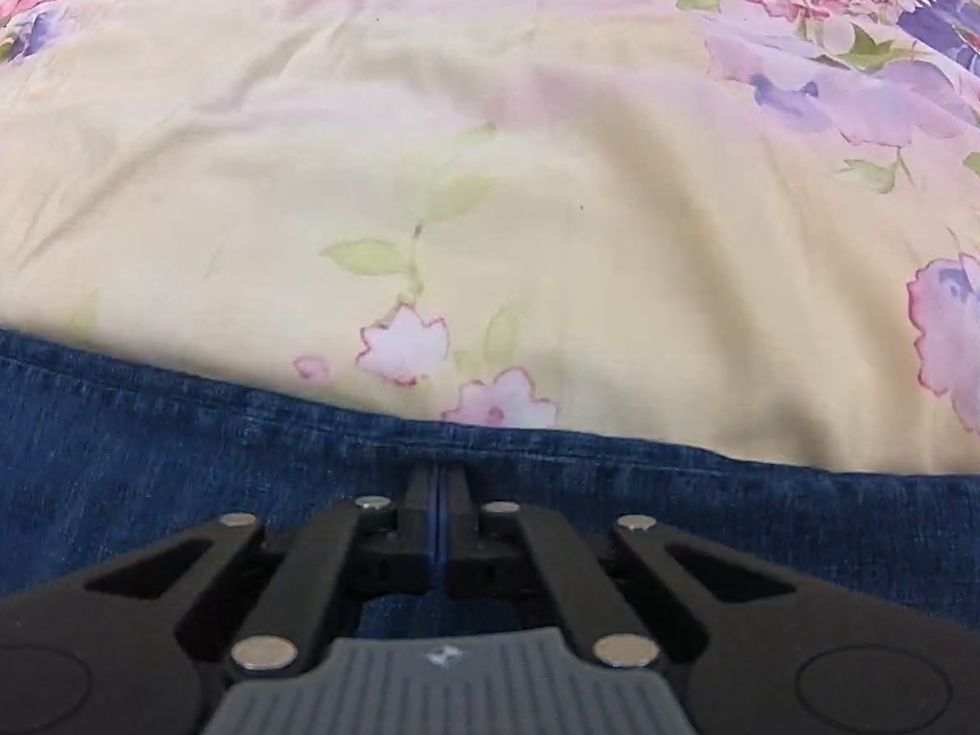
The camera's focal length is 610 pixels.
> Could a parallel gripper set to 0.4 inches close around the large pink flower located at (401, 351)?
No.
